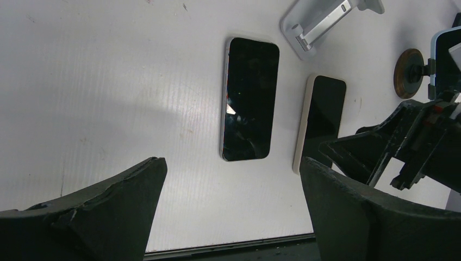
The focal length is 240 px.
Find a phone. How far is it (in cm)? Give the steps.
Pixel: (251, 55)
Opposite edges: (244, 160), (253, 40)
Size in the image = sqrt((253 - 244)^2 + (160 - 40)^2) = 120 px
Actual size: about 14.4 cm
Distance from the camera = focal length * actual size / size in the image = 240 * 14.4 / 120 = 28.8 cm
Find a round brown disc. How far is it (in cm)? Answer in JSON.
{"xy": [410, 59], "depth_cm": 43.1}
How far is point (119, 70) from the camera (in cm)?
22.1
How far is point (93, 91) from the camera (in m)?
0.21
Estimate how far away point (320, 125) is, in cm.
34.8
